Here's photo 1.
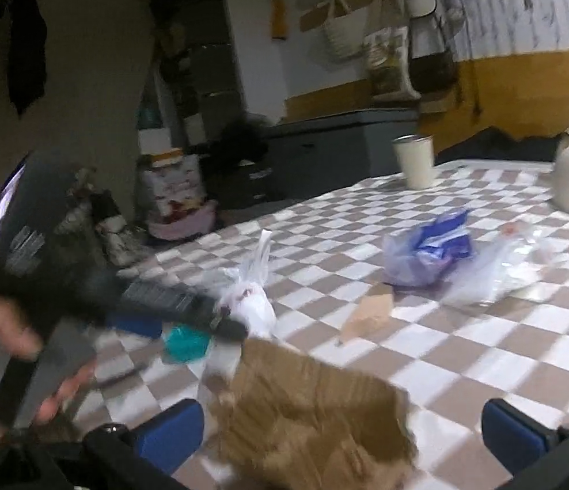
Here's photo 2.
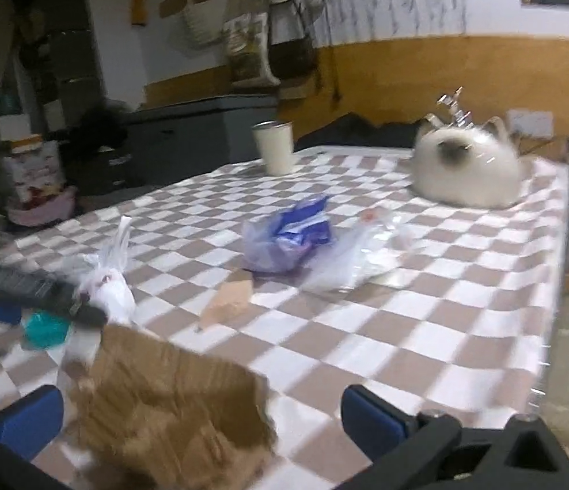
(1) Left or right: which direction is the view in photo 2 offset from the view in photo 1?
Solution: right
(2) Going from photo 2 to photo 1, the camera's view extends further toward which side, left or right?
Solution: left
